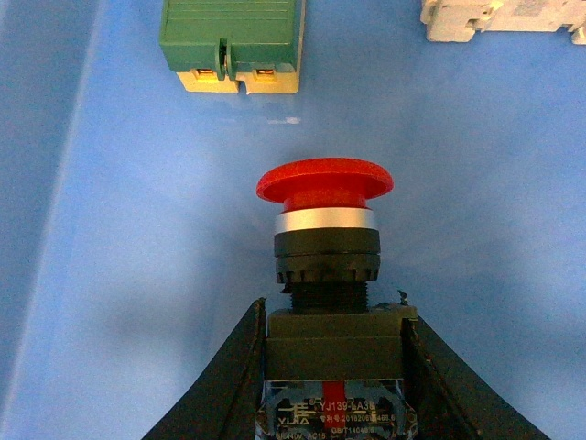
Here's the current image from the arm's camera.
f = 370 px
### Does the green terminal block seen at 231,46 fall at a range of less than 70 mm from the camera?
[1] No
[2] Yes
[1]

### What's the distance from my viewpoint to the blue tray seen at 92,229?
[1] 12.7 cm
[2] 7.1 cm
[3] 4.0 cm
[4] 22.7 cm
[1]

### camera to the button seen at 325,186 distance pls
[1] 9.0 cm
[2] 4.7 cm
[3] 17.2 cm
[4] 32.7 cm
[1]

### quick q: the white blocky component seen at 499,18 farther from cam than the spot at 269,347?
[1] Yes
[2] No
[1]

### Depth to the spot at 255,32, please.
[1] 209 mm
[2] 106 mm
[2]

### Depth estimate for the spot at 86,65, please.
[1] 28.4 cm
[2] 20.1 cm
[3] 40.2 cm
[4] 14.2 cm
[4]

